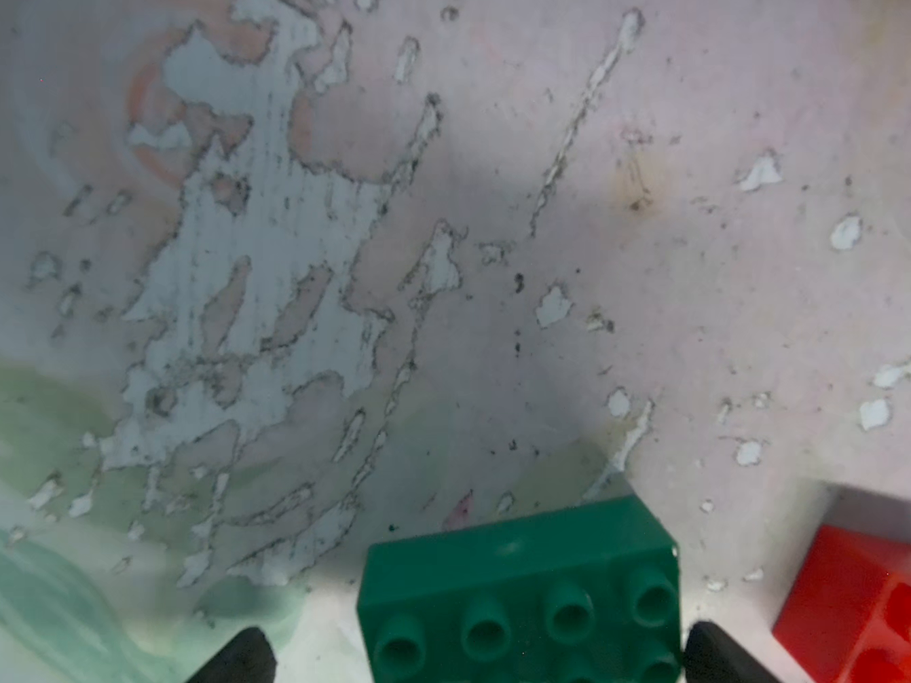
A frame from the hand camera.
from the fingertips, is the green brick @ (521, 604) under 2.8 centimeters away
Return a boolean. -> True
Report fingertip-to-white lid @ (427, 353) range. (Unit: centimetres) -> Not in frame
